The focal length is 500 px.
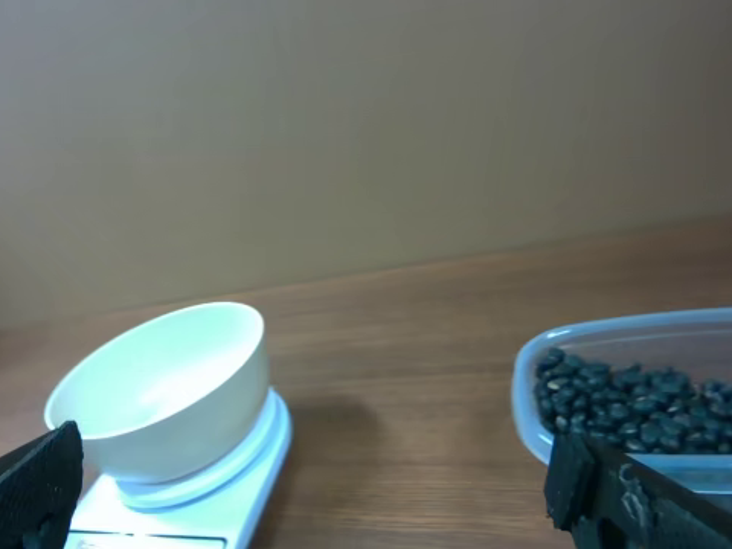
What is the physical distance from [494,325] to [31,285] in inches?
30.38

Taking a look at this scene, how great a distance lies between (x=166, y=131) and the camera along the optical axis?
0.63 m

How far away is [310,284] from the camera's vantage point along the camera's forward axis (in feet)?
2.21

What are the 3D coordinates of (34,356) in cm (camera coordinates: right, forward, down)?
(-50.0, 70.1, 12.3)

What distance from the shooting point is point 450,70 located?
0.54m

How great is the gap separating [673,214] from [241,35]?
520 mm

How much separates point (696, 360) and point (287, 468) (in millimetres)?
278

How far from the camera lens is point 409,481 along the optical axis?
1.097 feet

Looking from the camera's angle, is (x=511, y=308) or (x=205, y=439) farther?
(x=511, y=308)

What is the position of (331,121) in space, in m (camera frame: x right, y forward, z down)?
(-0.042, 0.584, -0.182)

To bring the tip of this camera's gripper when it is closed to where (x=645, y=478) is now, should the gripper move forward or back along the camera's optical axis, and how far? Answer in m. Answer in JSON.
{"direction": "back", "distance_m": 0.018}

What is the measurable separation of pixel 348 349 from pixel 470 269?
0.19m

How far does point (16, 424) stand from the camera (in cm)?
53.1

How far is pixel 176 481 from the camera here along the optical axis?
1.054 ft

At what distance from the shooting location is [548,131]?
1.797 feet

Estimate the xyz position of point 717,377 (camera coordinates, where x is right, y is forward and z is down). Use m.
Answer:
(0.203, 0.303, 0.060)

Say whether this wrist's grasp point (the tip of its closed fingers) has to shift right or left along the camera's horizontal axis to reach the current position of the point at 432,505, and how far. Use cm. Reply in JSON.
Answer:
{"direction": "right", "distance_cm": 4.9}

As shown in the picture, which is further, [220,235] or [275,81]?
[220,235]

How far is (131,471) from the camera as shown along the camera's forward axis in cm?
30.3

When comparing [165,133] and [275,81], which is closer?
[275,81]

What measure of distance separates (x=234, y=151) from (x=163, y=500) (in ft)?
1.43

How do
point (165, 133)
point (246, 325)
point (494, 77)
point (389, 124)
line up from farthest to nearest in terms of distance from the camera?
1. point (165, 133)
2. point (389, 124)
3. point (494, 77)
4. point (246, 325)

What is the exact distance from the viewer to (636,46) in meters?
0.50

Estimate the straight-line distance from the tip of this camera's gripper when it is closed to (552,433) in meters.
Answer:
0.21

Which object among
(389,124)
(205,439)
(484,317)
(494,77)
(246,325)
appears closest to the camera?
(205,439)

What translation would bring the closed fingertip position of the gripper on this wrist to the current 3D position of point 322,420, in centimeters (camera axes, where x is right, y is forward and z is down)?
(-2.8, 31.7, 8.7)

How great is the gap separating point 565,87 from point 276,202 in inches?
14.05
